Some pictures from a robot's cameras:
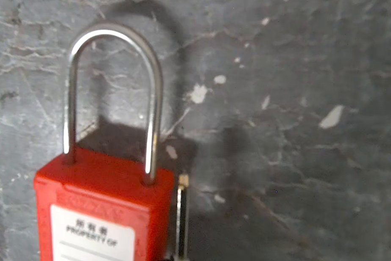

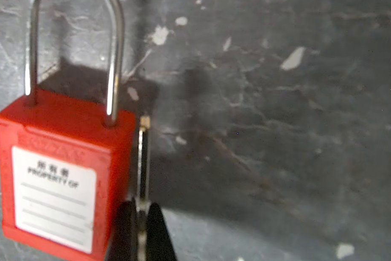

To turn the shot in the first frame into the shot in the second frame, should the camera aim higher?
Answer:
no
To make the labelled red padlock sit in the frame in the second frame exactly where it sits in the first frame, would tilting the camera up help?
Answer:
yes
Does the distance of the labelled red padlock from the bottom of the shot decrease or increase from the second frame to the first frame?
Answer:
decrease
